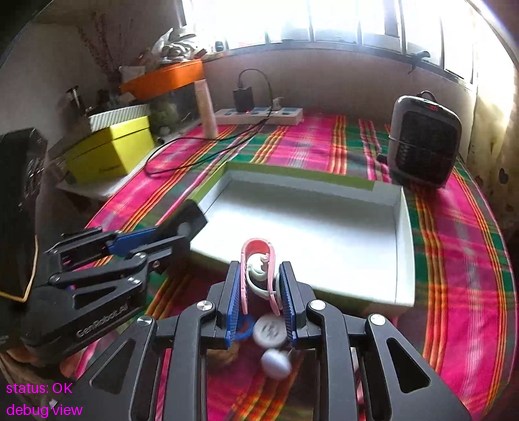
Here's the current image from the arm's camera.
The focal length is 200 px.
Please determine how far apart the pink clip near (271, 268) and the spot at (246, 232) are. about 4.5 inches
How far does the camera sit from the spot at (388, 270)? about 6.5 inches
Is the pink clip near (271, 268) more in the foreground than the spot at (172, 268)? yes
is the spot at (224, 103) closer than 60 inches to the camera yes
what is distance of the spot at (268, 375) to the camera about 4.5 inches
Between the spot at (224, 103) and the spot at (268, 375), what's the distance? about 28.7 inches
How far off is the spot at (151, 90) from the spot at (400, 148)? about 24.6 inches
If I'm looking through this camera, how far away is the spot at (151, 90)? about 17.3 inches
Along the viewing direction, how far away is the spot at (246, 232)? about 8.9 inches
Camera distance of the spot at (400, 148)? about 8.9 inches
